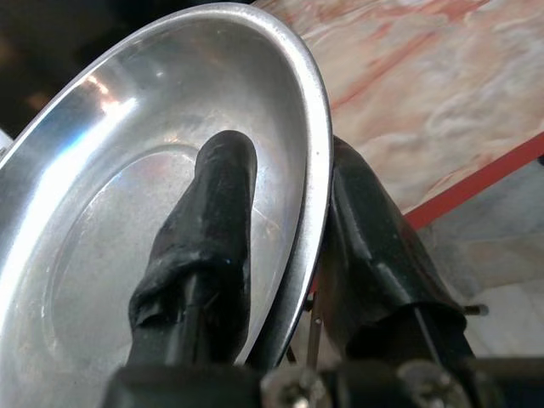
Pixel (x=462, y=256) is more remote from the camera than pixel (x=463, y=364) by 83 cm.
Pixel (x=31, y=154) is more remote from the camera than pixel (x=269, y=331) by 12 cm.
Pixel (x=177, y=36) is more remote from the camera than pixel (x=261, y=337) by 9 cm.
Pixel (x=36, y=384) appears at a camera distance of 13 cm.
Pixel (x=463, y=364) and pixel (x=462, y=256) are 96 cm apart.
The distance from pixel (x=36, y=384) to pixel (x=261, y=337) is 12 cm.
